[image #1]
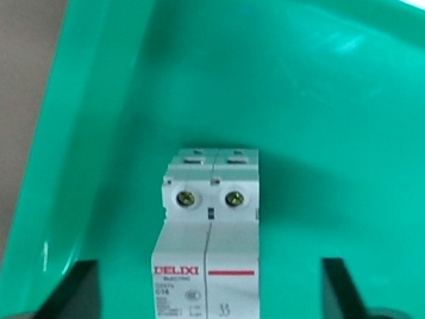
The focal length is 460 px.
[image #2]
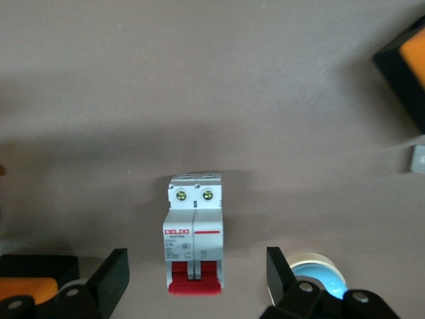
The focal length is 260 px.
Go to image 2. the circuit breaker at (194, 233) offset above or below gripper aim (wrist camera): up 0.7 inches
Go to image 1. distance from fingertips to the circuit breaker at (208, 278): 0.6 inches
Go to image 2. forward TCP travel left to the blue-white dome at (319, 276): 1.3 inches
